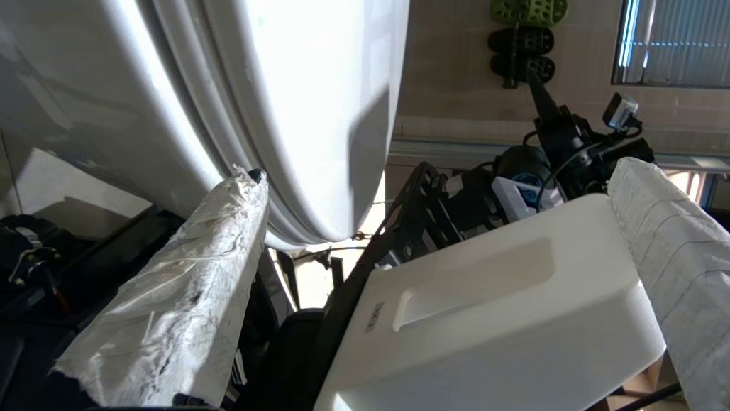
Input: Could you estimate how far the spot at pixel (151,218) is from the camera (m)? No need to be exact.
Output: 0.48
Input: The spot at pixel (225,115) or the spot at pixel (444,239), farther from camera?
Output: spot at pixel (444,239)
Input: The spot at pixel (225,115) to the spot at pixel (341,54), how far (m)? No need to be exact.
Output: 0.09
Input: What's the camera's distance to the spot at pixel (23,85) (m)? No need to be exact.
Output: 0.20
